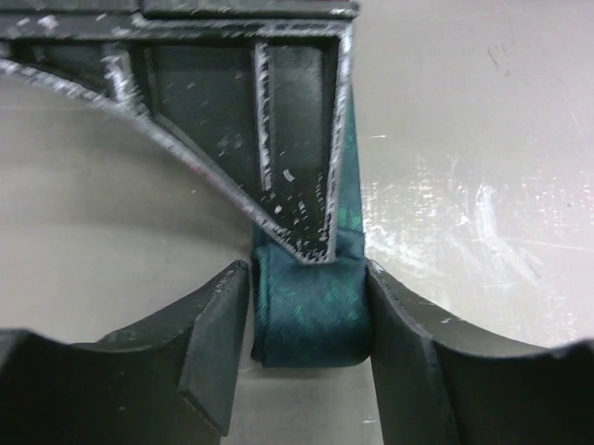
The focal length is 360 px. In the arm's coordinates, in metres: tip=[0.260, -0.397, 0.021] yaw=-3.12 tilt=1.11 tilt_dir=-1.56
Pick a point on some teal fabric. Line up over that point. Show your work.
Teal fabric: at (312, 311)
Spot straight below the gripper: (304, 269)
Gap right in the picture ≈ 0.003 m
Gap up in the picture ≈ -0.017 m
Picture right, in the arm's axes = (cos(yaw), sin(yaw)) = (cos(-3.12), sin(-3.12)) = (-1.000, -0.022)
Picture up, in the arm's axes = (-sin(yaw), cos(yaw)) = (0.022, -1.000)
Move = gap right · picture right + gap up · picture up = 0.003 · (-1.000, -0.022) + (-0.017) · (0.022, -1.000) = (-0.003, 0.017) m
Target = tip + move = (0.260, -0.397) + (-0.003, 0.017) = (0.257, -0.380) m
Length of the move = √((-0.003)² + 0.017²) = 0.017 m
Lined up already (within 0.02 m)? 0.017 < 0.02, so yes
